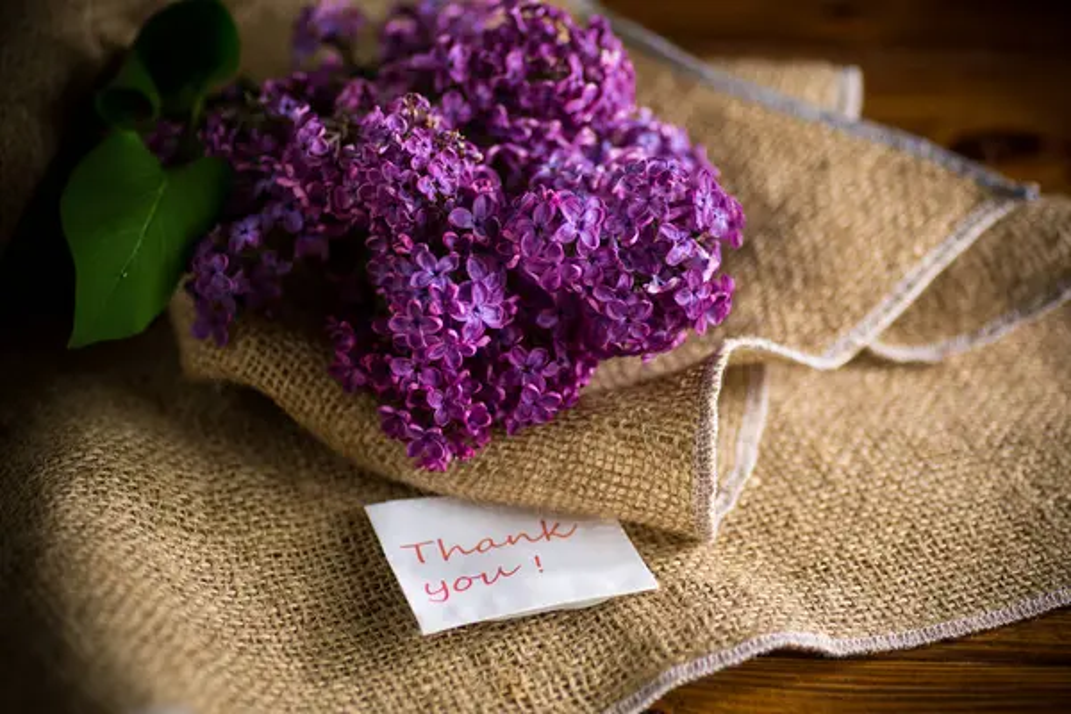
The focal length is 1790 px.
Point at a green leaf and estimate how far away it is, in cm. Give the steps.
Location: (132, 232)
Edges: (90, 343), (157, 161)
Size in pixels = √((157 - 90)² + (343 - 161)²) = 194 px
Actual size ≈ 6.1 cm
Depth = focal length × actual size / size in pixels = 1790 × 6.1 / 194 = 56.3 cm
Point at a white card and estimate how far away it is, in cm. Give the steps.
Location: (502, 559)
Edges: (384, 552), (648, 570)
Size in pixels = √((648 - 384)² + (570 - 552)²) = 265 px
Actual size ≈ 8.1 cm
Depth = focal length × actual size / size in pixels = 1790 × 8.1 / 265 = 54.7 cm
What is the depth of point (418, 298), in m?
0.515
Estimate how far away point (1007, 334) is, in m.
0.641
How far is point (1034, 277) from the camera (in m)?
0.631
